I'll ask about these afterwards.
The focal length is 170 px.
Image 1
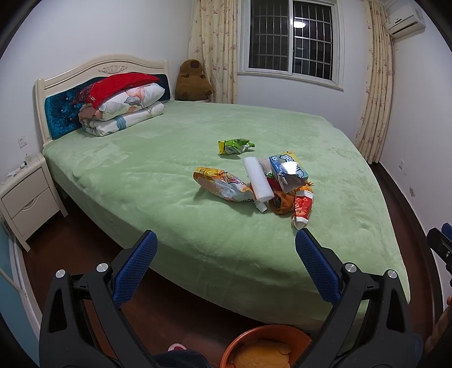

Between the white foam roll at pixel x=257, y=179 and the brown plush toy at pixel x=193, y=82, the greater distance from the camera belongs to the brown plush toy.
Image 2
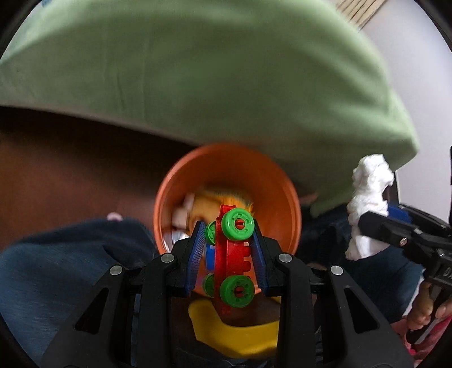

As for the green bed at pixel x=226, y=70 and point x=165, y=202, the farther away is point x=165, y=202.
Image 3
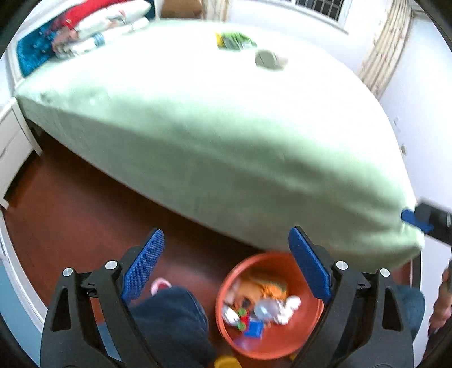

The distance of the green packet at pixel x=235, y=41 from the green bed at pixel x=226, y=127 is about 351 millimetres.
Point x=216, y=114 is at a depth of 192 millimetres.
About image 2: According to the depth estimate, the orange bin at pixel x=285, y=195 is 299 millimetres from the camera.
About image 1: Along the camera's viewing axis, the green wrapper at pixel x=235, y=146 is 536 millimetres out.
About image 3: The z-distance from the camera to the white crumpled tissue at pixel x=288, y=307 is 353 millimetres.
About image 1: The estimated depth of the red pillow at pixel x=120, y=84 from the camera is 915 millimetres.
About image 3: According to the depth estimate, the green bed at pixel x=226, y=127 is 191 millimetres from the camera.
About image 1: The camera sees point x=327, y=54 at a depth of 1663 millimetres.
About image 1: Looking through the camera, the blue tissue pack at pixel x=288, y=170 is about 312 millimetres away.
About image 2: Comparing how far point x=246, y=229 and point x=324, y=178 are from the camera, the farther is point x=324, y=178.
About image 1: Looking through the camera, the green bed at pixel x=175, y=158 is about 549 millimetres away.
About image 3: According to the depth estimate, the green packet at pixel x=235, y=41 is 346 millimetres from the camera.
